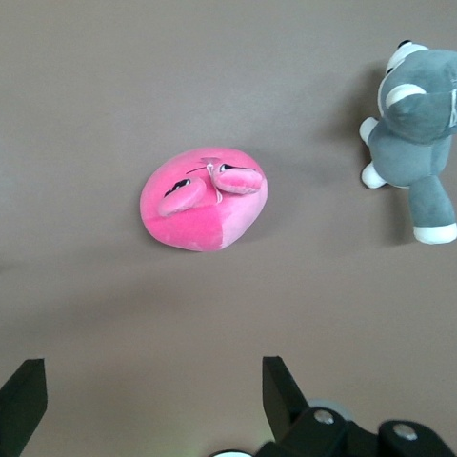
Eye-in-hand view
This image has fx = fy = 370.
Question: Lateral offset, tool tip to the pink toy near <202, 199>, in m? Roughly is fine. Number only. Count right as positive.
Answer: 0.04

Question: Lateral offset, tool tip to the ear near <183, 197>, in m? Roughly is fine. Number only. Count right as positive.
Answer: 0.02

Question: Is moving up or moving down in the wrist cam view what aims the gripper at the ear near <183, 197>?
Answer: up

Question: Forward gap along the gripper's axis between gripper tips and the pink toy near <202, 199>, in m? Roughly is fine. Number only.
Answer: 0.30

